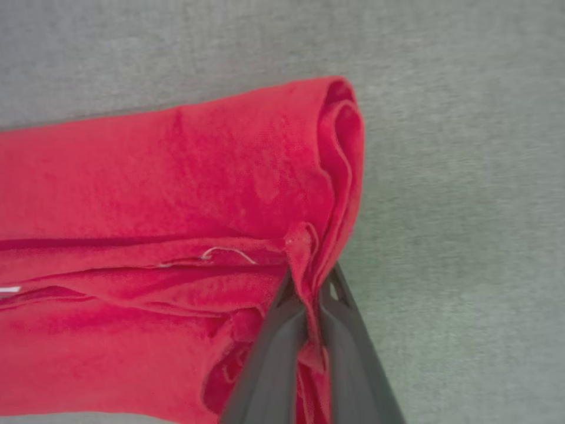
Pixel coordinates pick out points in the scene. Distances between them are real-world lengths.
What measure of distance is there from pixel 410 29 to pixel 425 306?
11.8cm

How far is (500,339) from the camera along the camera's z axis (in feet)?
0.396

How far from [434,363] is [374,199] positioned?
0.082 metres

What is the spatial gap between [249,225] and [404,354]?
0.303 feet

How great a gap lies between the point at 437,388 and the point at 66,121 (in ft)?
0.680

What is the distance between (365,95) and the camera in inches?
4.56

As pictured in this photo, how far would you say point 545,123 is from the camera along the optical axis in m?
0.108

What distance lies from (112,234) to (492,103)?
0.164 meters

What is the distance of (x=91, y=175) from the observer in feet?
0.387

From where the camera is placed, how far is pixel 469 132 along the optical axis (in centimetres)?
11.2

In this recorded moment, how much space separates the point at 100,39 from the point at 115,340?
0.126 m

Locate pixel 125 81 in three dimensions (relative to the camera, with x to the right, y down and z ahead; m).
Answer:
(-0.067, -0.055, 0.127)

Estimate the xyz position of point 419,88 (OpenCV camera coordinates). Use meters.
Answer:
(0.056, -0.051, 0.113)

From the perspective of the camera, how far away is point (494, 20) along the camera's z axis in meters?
0.108

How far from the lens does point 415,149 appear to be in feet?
0.378

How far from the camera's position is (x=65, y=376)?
0.129 m

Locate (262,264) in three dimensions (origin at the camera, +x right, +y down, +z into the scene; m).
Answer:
(-0.008, 0.020, 0.112)

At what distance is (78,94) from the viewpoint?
0.427 feet
